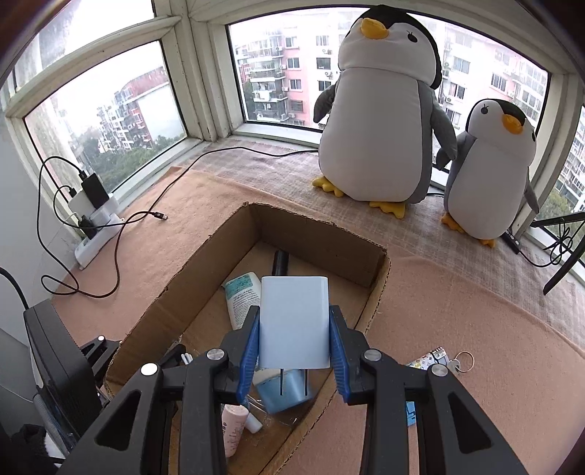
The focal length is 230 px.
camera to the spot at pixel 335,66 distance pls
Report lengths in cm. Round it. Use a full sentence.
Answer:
The spot at pixel 335,66 is at a depth of 31 cm.
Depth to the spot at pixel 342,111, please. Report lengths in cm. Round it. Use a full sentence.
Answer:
From the viewpoint of this photo, the spot at pixel 342,111 is 25 cm away.
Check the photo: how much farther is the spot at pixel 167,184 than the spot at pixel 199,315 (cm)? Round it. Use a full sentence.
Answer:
From the viewpoint, the spot at pixel 167,184 is farther than the spot at pixel 199,315 by approximately 18 cm.
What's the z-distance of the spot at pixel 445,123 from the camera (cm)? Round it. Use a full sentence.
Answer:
Along the camera's viewing axis, the spot at pixel 445,123 is 21 cm out.
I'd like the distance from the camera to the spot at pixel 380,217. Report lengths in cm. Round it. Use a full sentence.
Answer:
In this image, the depth of the spot at pixel 380,217 is roughly 31 cm.
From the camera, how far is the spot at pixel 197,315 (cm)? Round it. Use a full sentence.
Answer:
From where the picture was taken, the spot at pixel 197,315 is about 23 cm away.
